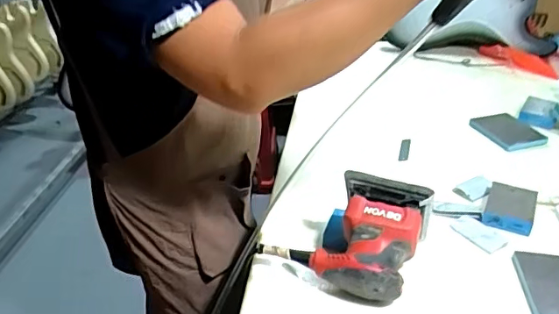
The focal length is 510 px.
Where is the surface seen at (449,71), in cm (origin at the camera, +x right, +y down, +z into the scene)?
(42.5, -21.4, 128.9)

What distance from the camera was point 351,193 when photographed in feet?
2.143

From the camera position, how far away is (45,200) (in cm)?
200.9

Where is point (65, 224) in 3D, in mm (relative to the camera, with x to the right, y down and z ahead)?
(-836, 262, 2008)

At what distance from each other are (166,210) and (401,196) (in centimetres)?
34.4

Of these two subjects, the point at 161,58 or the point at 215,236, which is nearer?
the point at 161,58

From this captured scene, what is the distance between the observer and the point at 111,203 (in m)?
0.764

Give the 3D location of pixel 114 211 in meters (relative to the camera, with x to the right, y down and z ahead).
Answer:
(-0.250, 0.083, 0.780)

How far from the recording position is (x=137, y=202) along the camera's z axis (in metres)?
0.752

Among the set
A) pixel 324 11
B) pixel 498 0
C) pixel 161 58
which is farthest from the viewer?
pixel 498 0

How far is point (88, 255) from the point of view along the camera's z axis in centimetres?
204.0

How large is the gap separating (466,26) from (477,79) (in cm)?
13.2

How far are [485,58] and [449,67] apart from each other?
10.2cm

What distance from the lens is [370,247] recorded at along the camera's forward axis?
62.1cm

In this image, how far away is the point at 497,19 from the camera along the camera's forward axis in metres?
1.284

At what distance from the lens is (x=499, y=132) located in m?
1.023

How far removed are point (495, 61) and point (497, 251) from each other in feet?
2.437

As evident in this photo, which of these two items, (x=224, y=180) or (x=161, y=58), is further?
(x=224, y=180)

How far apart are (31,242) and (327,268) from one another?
1.689m

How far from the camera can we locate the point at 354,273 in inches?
23.87

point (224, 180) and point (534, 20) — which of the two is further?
point (534, 20)

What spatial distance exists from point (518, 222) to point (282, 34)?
0.482 metres

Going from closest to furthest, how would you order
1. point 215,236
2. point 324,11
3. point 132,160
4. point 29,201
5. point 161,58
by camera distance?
point 324,11
point 161,58
point 132,160
point 215,236
point 29,201
